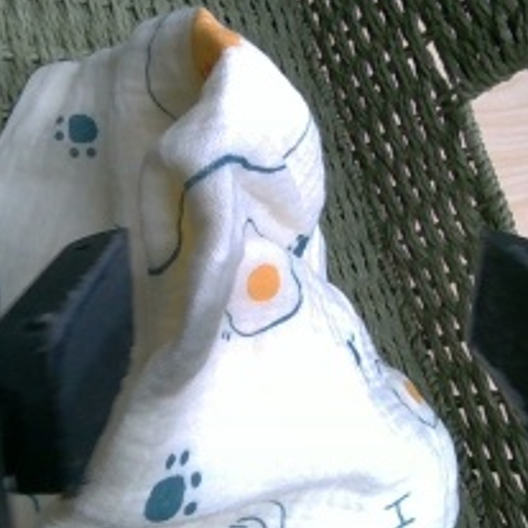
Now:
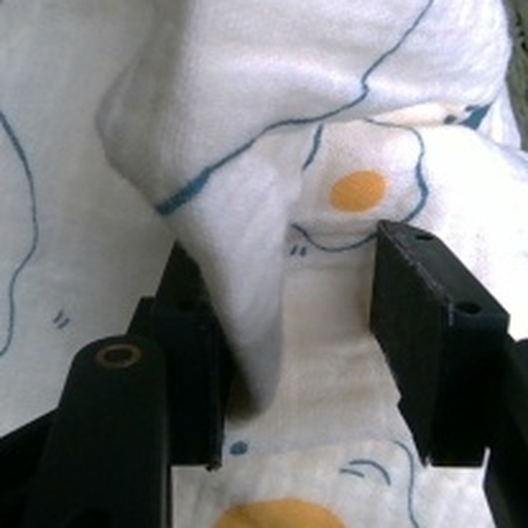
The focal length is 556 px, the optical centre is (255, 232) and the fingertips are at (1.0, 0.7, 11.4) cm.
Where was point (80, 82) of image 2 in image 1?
[38, 222]
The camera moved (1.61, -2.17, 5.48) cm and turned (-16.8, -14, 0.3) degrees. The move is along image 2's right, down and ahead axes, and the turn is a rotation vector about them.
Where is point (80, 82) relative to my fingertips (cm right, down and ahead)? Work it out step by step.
In image 1: (38, 222)
Lens distortion: small
Corrected for the turn = (38, 222) rotated by (16.8, 14, -0.3) degrees = (177, 59)
Parallax in x = 177 - 80 = 97 px
Pixels from centre = 177 - 255 = -78 px
Depth = (focal length × move right - pixels from centre × move ahead) / parallax = (556 × 1.61 - (-78) × 5.48) / 97 = (895.16 - (-427.44)) / 97 = 1322.6 / 97 = 13.6 cm
Right of the camera = (x - centre x) × depth / focal length = (80 - 255) × 13.6 / 556 = -4.3 cm
Down from the camera = (y - centre y) × depth / focal length = (82 - 232) × 13.6 / 556 = -3.7 cm
Offset = (right, down, depth) - fingertips = (-4.3, -3.7, 13.6) - (1.0, 0.7, 11.4) = (-5.3, -4.4, 2.2) cm
Is that point where the fingertips would close? no
